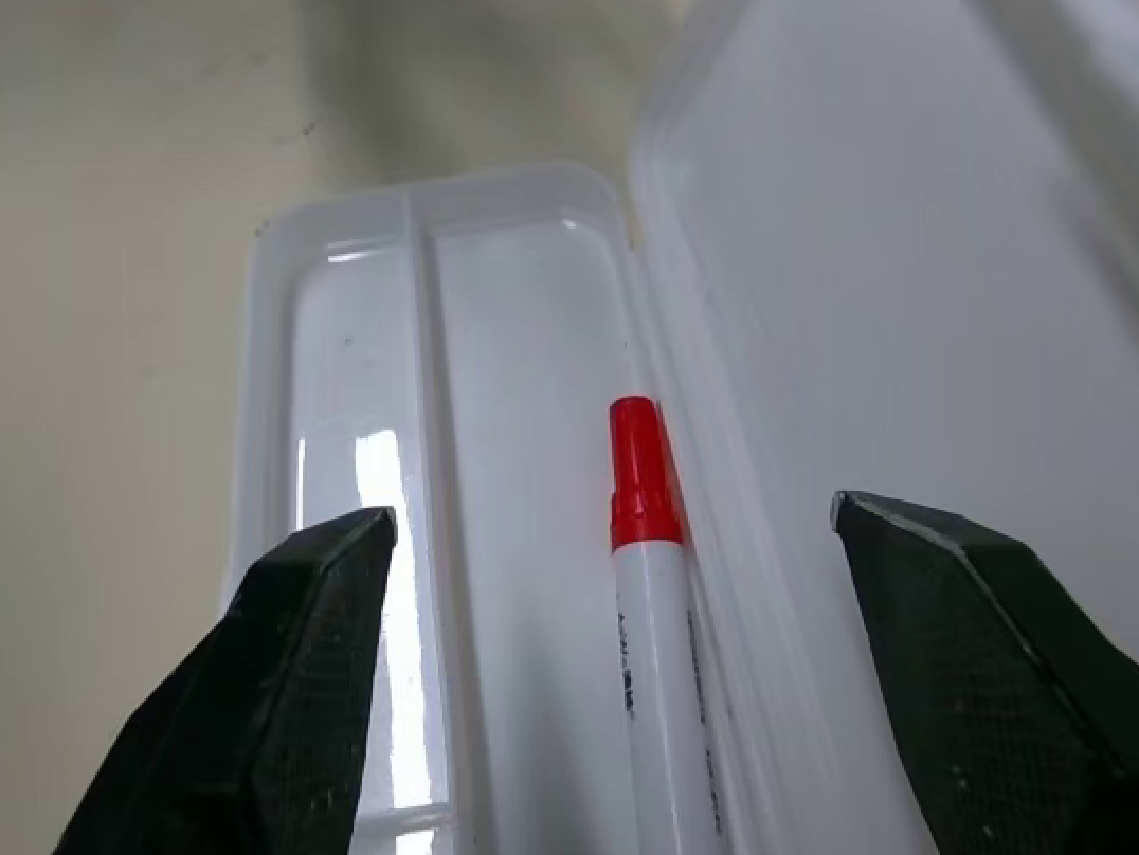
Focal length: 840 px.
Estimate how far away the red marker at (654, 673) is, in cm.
14.8
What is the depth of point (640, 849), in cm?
13.7
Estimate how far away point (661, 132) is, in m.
0.204
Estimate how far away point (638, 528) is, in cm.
15.6
